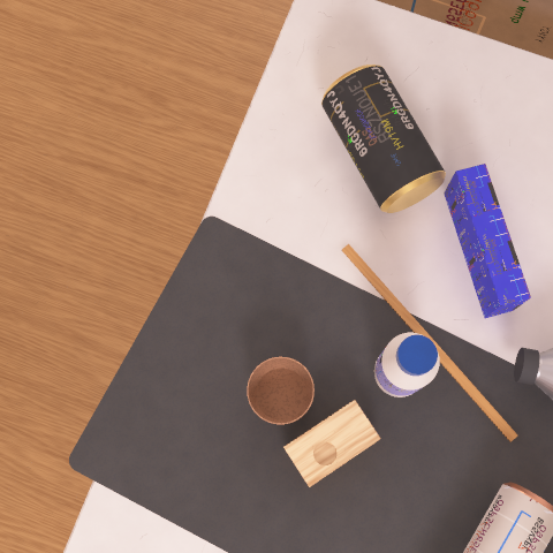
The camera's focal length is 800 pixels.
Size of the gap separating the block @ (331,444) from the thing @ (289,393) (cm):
1.2
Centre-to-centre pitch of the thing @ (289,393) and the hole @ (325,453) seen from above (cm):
6.3
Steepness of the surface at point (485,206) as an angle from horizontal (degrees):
0
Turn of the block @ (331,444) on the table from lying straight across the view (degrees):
33
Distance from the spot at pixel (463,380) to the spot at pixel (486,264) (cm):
10.8
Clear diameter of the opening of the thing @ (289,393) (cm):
5.4
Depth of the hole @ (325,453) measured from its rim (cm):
0.6
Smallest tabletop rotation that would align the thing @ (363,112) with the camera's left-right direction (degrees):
63
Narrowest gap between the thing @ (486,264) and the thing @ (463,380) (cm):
4.9
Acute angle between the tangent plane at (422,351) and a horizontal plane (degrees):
0
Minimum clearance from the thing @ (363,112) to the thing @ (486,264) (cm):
0.5
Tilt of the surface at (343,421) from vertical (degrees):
90
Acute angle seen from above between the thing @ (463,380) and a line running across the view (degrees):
50
